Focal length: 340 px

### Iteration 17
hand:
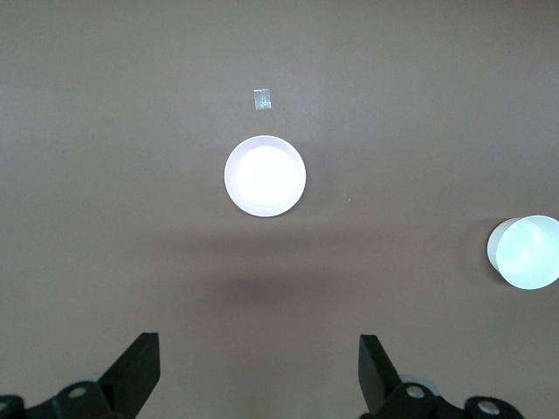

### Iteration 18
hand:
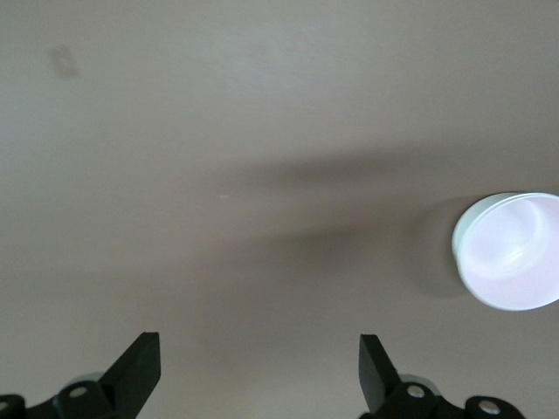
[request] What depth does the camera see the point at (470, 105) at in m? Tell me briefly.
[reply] Depth: 0.325 metres.
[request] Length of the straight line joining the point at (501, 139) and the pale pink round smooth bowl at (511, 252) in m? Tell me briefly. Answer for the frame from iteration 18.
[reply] About 0.120 metres, straight-line.
